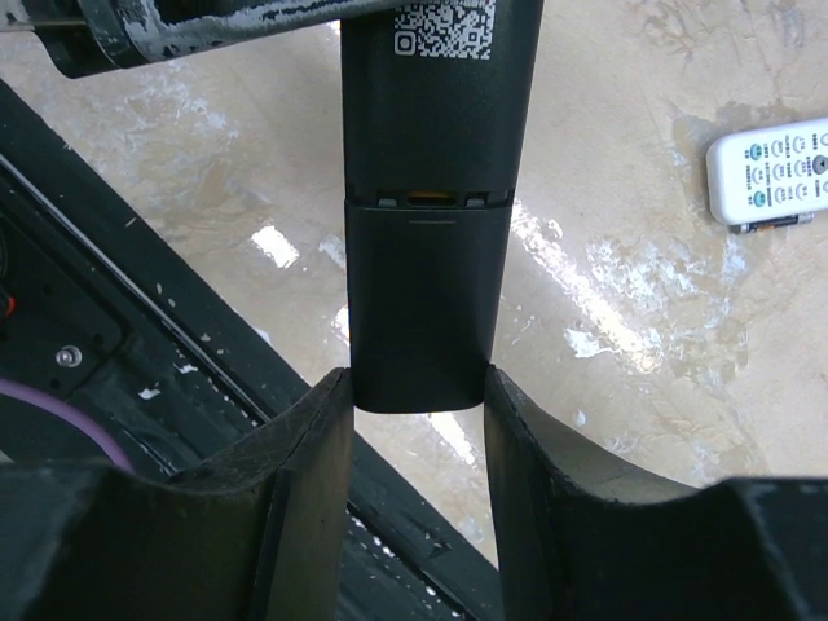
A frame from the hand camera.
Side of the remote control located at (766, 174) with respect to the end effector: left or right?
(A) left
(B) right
B
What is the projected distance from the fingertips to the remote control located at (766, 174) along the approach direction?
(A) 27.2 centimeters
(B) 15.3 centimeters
B
